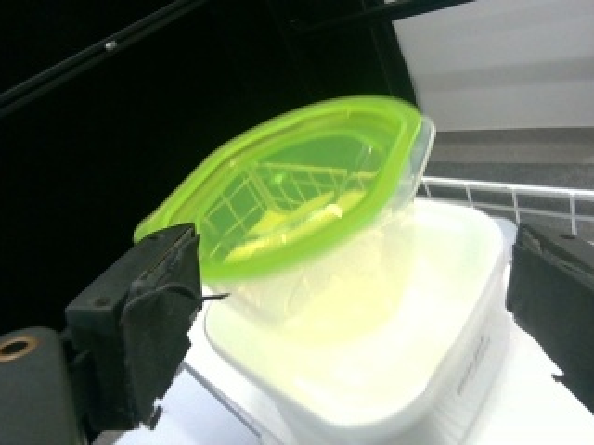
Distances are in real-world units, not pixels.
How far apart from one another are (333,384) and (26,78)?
1077 mm

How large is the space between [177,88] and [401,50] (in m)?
1.068

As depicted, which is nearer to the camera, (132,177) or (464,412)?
(464,412)

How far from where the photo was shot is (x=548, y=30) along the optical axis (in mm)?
1307

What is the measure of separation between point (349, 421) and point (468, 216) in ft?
0.335

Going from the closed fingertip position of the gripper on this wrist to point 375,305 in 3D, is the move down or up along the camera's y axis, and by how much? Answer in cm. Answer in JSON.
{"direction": "down", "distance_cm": 2.7}

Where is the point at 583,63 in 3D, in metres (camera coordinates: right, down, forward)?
(0.973, -0.540, 1.303)

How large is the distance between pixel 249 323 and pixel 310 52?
4.305ft

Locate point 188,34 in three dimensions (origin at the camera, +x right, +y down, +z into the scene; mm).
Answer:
(-296, -518, 1122)

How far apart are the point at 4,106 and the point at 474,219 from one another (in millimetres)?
1061

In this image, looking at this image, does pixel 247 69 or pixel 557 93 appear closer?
pixel 247 69

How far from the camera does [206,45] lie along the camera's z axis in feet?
3.805

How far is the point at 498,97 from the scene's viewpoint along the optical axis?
62.43 inches

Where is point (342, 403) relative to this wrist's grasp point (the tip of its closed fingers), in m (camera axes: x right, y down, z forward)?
(0.000, 0.055, 0.024)

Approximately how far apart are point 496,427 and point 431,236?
9.0 cm

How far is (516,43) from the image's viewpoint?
55.10 inches

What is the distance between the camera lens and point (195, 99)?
117.4 centimetres

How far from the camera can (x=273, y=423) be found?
0.214 m

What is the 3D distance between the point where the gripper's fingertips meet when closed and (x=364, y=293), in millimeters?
60

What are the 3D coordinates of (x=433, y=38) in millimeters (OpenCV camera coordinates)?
(555, -751, 1602)

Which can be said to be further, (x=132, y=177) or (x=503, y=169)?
(x=503, y=169)

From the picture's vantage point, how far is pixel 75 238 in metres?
1.068

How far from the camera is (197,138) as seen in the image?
120.5cm

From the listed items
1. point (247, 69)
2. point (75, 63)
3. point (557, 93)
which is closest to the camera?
point (75, 63)

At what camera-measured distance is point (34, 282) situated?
1.032 metres

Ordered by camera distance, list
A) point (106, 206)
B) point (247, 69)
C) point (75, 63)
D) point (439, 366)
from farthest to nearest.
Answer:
point (247, 69), point (106, 206), point (75, 63), point (439, 366)

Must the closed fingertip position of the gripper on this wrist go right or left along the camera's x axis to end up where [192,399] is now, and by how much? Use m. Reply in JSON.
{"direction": "left", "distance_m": 0.149}
